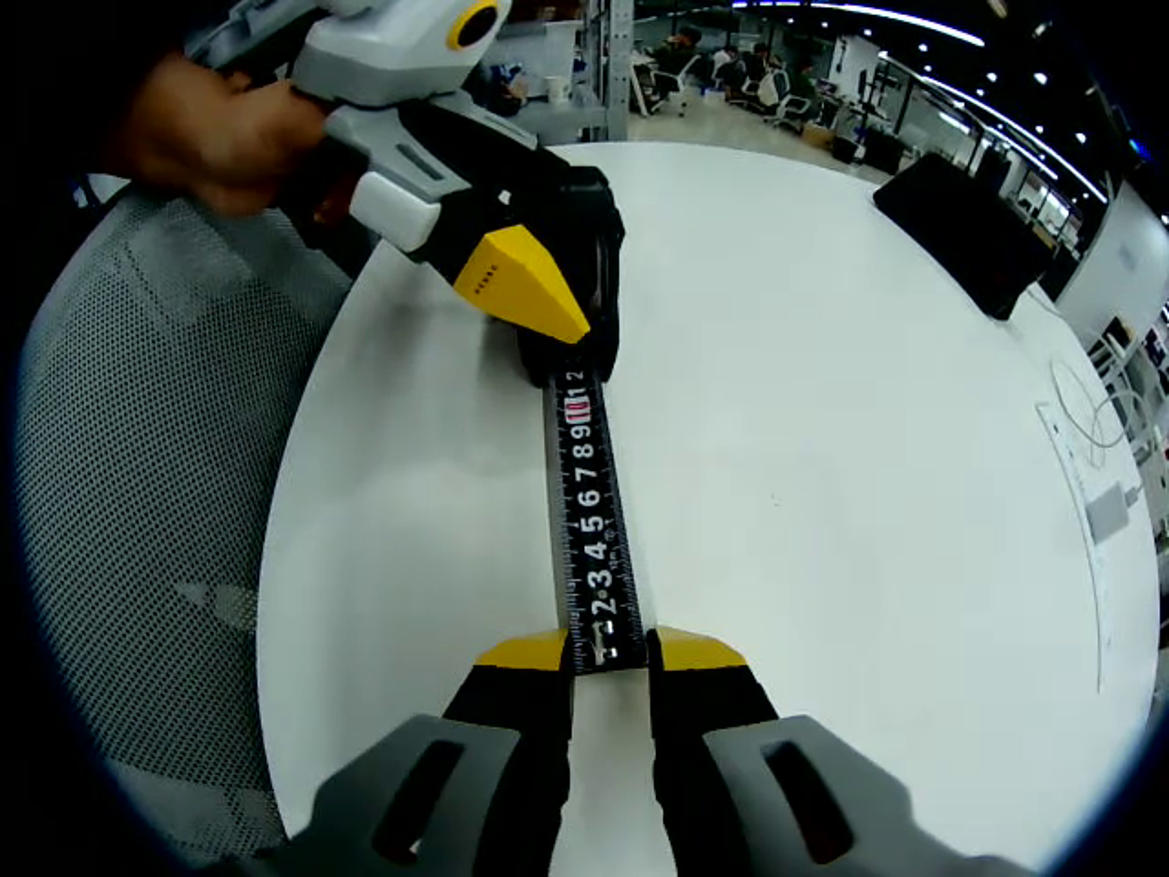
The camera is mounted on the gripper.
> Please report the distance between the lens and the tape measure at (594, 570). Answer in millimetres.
124 millimetres
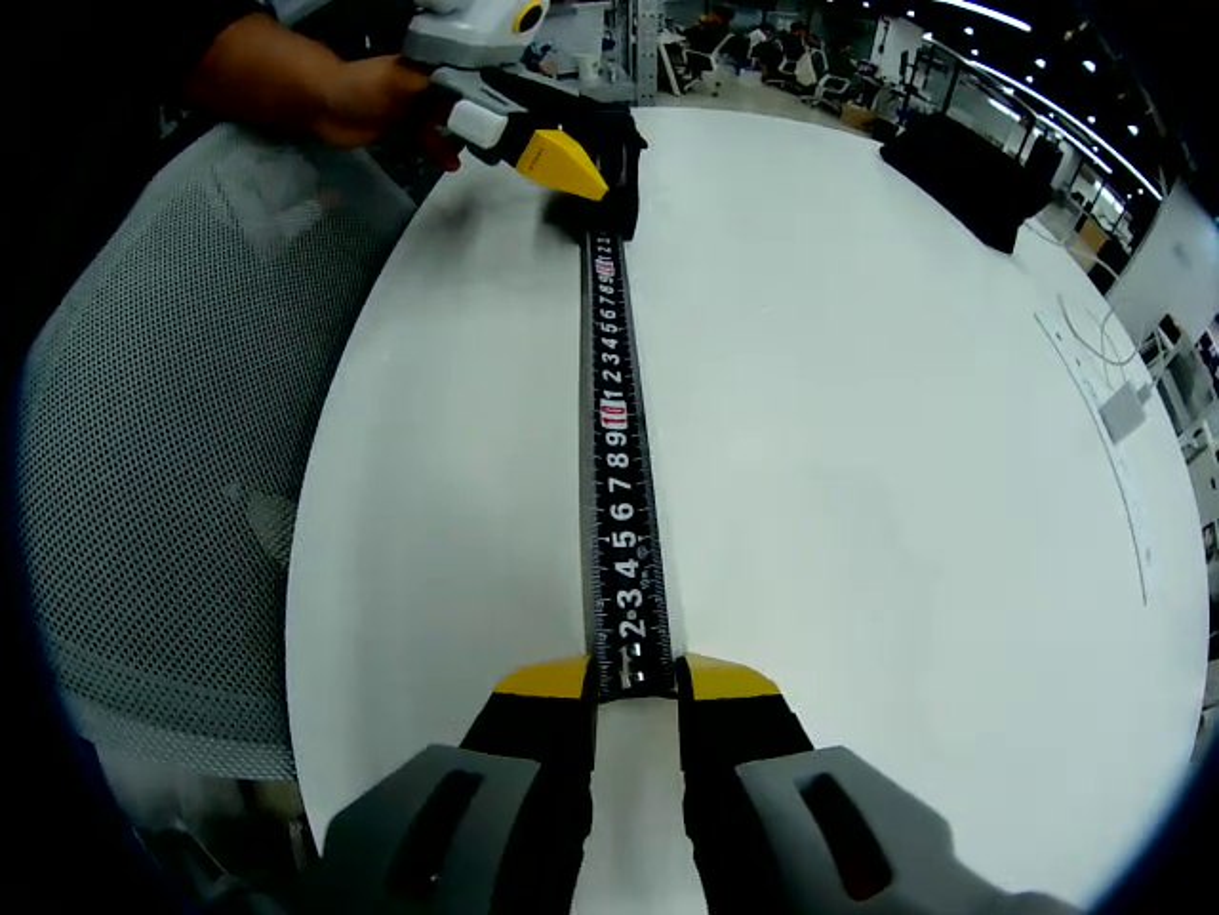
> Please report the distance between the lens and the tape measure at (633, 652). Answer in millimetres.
112 millimetres
